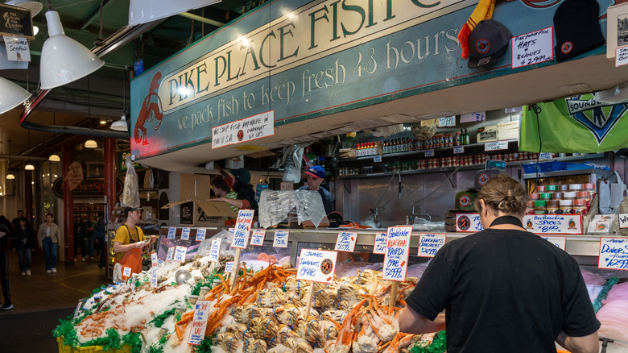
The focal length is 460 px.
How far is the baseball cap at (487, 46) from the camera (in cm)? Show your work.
Edges: (489, 19), (489, 66)
Physical size ≈ 24.1 cm
Apparent size = 66 − 19 = 47 px
Distance from the camera = focal length × physical size ÷ apparent size = 460 × 24.1 ÷ 47 = 235.9 cm
